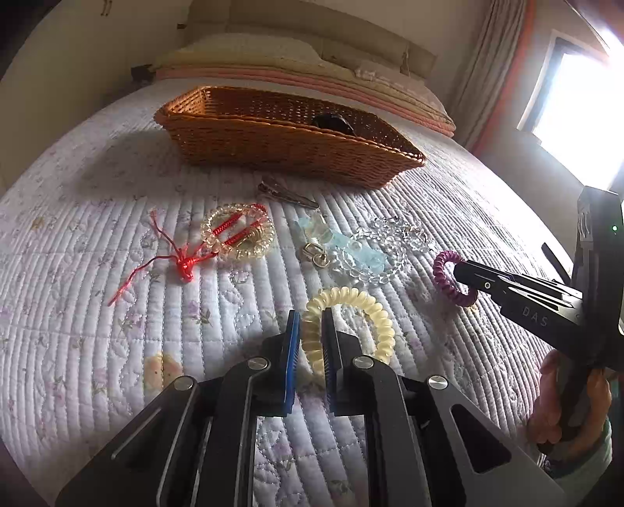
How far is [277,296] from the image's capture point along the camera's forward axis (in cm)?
14.4

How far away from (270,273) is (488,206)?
514mm

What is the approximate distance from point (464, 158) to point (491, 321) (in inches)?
37.57

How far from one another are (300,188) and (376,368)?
193 mm

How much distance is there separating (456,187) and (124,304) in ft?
1.76

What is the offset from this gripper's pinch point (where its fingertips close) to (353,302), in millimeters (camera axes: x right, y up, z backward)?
(24, 9, -5)

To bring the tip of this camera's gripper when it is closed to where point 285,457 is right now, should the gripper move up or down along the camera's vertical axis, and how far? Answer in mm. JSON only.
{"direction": "down", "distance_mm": 56}

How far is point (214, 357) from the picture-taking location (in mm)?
107

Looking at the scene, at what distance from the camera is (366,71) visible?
0.94 meters

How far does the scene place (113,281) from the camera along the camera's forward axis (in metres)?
0.11

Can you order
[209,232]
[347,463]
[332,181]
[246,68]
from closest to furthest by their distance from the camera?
1. [347,463]
2. [209,232]
3. [332,181]
4. [246,68]

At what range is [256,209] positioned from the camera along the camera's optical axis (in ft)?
0.59

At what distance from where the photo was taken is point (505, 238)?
331 mm

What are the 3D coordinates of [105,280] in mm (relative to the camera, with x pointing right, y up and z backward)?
(-131, -15, -110)

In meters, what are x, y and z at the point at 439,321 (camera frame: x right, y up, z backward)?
(0.097, -0.048, -0.159)

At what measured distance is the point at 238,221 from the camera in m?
0.18

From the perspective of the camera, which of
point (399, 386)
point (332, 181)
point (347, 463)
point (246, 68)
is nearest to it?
point (399, 386)

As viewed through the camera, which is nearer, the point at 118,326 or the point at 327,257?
the point at 118,326

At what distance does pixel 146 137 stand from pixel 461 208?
1.618 ft

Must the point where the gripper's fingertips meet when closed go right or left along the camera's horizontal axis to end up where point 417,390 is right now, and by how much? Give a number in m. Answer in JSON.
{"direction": "right", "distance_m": 0.035}

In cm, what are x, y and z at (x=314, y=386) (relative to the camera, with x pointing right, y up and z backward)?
(0.1, -6.6, -11.1)

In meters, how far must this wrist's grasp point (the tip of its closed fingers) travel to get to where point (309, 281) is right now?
0.03

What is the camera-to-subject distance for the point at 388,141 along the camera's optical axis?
0.29 m

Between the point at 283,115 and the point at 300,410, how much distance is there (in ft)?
1.18

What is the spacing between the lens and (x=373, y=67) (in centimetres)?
97.1

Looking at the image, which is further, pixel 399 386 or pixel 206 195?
pixel 206 195

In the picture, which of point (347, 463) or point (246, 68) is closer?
point (347, 463)
